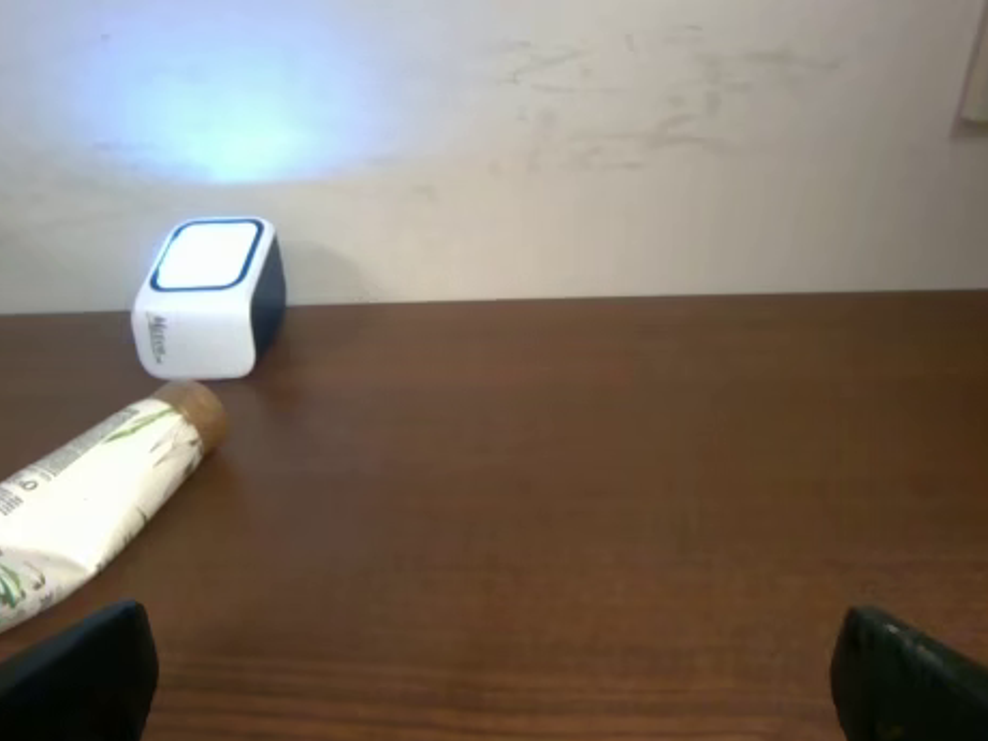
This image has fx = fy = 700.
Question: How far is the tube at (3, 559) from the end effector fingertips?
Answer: 31.0cm

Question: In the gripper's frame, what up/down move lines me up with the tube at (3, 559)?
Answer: 12.9cm down

